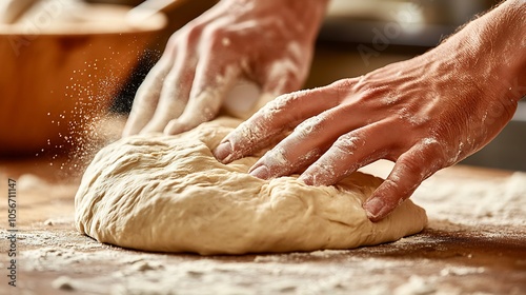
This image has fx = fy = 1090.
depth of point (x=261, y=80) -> In camera coordinates, point (x=261, y=80) has a depth of 98 cm.
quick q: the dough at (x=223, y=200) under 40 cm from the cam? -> No.
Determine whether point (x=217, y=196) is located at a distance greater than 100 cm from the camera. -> No.
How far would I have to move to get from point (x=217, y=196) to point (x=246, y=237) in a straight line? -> A straight line from point (x=217, y=196) to point (x=246, y=237) would be 4 cm long.
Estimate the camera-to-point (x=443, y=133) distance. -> Along the camera's viewing axis, point (x=443, y=133) is 77 cm out.
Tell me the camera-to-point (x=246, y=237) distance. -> The range from the camera to point (x=246, y=237) is 73 cm.
